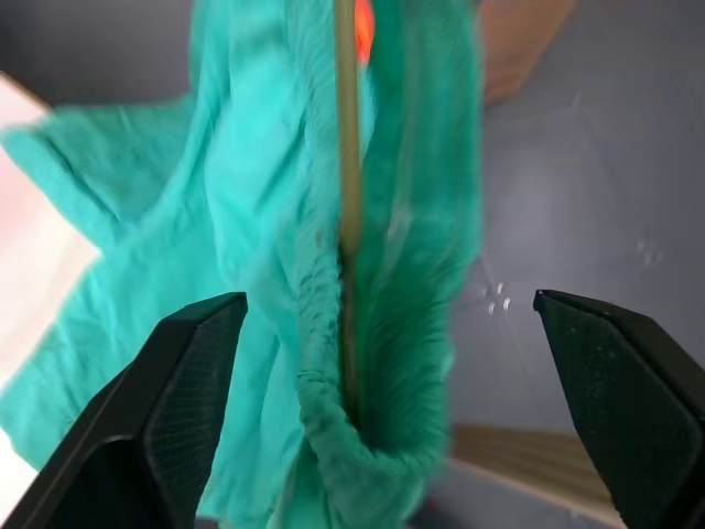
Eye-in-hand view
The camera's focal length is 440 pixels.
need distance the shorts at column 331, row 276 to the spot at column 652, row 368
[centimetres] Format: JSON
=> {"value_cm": 5.8}
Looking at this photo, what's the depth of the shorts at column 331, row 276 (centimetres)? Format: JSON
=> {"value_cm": 8.9}
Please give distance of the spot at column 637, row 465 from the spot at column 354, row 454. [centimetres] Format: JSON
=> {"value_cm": 4.8}
